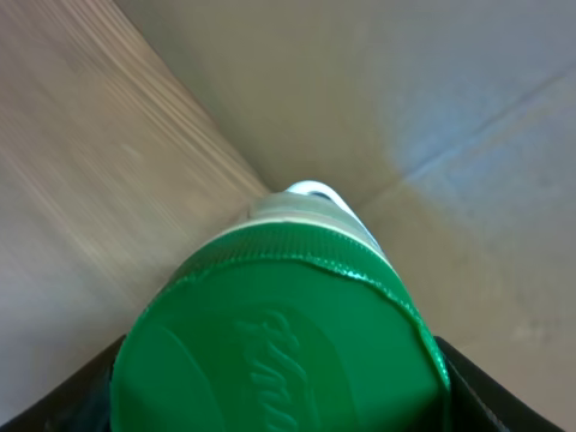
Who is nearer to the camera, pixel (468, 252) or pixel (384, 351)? pixel (384, 351)
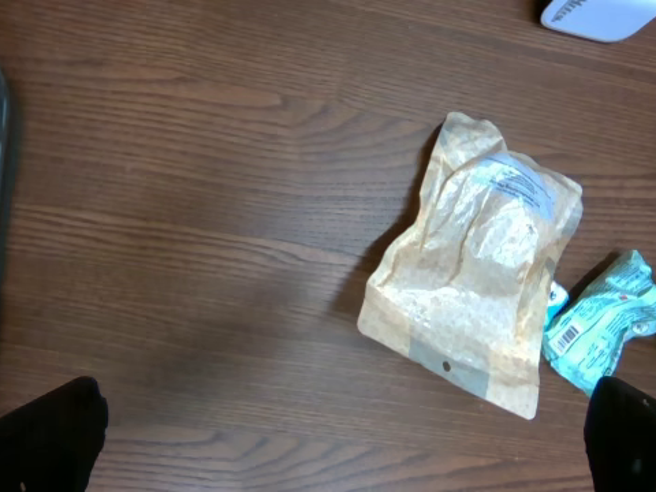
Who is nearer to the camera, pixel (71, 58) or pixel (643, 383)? pixel (71, 58)
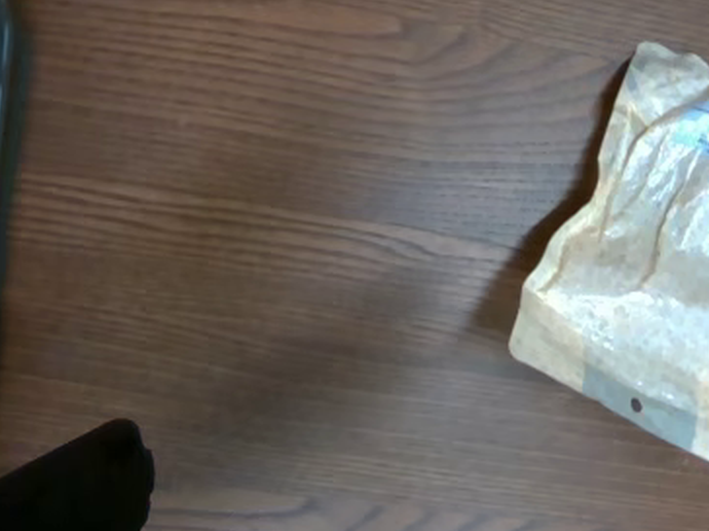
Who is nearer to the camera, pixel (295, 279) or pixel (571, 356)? pixel (571, 356)
